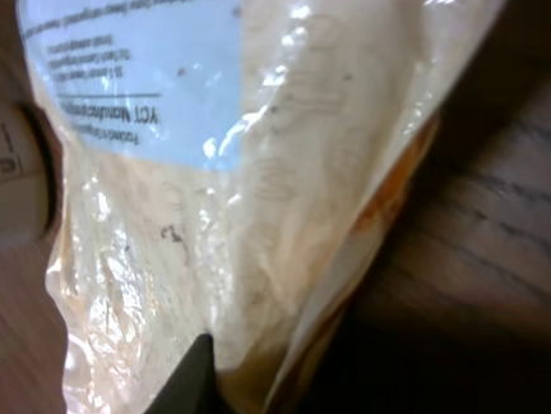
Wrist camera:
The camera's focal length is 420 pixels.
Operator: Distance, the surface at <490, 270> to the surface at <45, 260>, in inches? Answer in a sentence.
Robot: I'd say 7.8 inches.
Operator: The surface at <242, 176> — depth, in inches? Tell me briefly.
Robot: Roughly 3.1 inches from the viewpoint.
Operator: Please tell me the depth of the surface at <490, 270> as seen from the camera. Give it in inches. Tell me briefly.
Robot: Maybe 2.8 inches.
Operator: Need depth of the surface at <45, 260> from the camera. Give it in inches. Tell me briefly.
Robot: Depth: 7.9 inches.
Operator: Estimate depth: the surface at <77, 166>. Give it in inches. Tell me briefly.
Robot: 5.1 inches, roughly.
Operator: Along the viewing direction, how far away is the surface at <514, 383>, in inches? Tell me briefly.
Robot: Roughly 2.9 inches from the viewpoint.
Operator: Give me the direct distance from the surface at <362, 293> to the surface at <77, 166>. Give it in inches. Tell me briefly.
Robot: 3.8 inches or so.
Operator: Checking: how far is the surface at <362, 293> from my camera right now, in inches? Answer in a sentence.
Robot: It's about 3.6 inches away.
